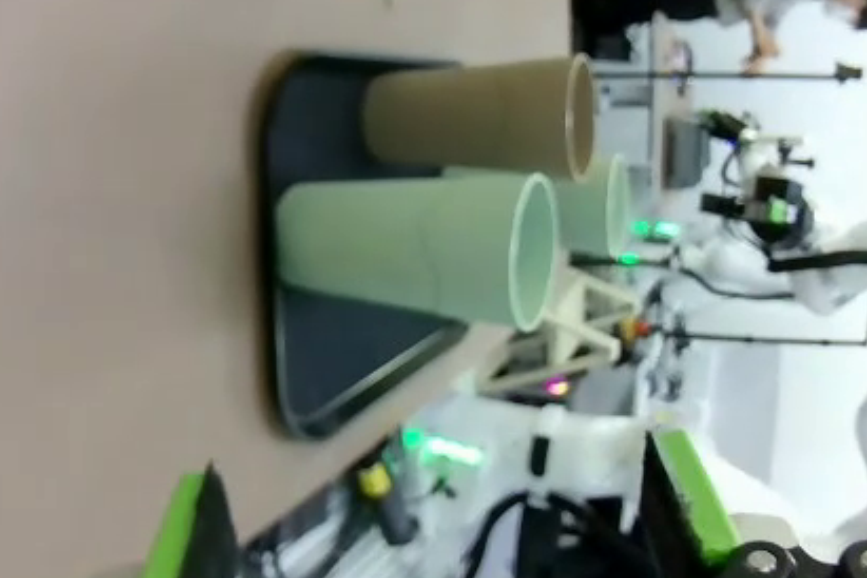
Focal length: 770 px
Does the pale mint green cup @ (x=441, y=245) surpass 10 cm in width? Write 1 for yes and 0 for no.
0
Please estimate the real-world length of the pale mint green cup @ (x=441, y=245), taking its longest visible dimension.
17 cm
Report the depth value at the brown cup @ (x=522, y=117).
49 cm
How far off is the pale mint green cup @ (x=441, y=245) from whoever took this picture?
41 cm
